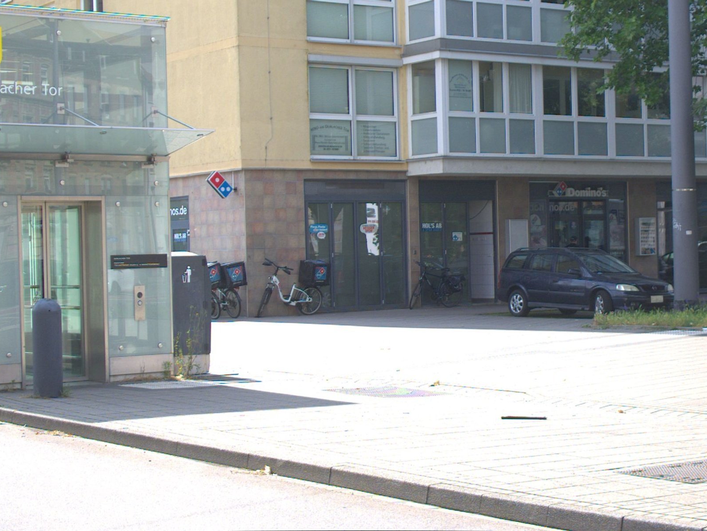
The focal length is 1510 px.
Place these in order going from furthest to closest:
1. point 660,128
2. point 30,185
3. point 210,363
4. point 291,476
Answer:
1. point 660,128
2. point 210,363
3. point 30,185
4. point 291,476

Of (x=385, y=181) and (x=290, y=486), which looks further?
(x=385, y=181)

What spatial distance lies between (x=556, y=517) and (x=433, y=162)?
89.0ft

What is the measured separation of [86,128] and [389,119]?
738 inches

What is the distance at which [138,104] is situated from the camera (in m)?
17.8

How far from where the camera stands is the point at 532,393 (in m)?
16.3

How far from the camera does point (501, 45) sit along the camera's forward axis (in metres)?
35.6

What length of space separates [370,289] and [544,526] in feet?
88.0

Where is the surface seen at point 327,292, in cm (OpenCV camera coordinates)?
(-58, 60, 3414)

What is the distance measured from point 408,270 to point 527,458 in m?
25.0

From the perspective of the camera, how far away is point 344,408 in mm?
14785

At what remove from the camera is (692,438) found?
12380 millimetres

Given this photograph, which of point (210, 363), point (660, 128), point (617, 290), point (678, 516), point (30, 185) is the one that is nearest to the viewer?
point (678, 516)

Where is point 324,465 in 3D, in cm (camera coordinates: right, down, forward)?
(-21, 142, 1084)

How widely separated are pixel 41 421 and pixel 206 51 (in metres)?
22.3

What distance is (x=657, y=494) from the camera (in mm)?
9402

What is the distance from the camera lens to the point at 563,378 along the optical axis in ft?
57.6

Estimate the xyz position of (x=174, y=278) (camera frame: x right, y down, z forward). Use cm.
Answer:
(-214, 15, 1811)

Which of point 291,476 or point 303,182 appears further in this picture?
point 303,182

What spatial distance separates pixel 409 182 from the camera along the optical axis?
118 feet

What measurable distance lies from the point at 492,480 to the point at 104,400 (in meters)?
6.82

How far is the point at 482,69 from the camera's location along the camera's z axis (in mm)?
35463

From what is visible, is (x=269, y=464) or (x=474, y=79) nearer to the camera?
(x=269, y=464)
